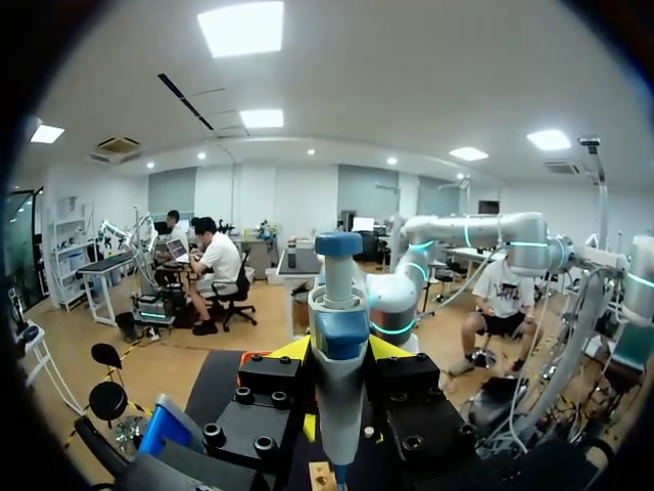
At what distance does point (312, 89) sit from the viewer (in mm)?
1857

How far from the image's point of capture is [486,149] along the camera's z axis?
2917 millimetres

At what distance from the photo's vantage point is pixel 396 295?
41.4 centimetres

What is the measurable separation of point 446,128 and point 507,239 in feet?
9.792

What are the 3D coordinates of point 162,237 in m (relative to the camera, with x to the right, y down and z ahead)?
(-4.085, -0.414, 3.874)

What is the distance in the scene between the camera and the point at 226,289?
2030 mm

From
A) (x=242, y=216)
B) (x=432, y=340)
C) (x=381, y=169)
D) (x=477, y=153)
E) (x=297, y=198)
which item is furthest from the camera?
(x=381, y=169)

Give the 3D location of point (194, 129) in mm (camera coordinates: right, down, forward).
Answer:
(-2200, -1947, 2390)

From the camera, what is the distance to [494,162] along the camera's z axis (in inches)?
136.53

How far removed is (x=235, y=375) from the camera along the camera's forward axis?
0.563 meters

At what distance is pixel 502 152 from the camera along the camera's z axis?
2.819 meters

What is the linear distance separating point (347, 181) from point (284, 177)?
5.332 ft

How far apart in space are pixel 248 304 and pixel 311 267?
1439 mm

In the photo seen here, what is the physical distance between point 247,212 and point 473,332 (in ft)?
15.824

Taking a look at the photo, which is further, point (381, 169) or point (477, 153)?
point (381, 169)

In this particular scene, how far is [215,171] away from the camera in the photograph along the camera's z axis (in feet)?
14.947

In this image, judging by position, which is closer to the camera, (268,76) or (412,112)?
(268,76)
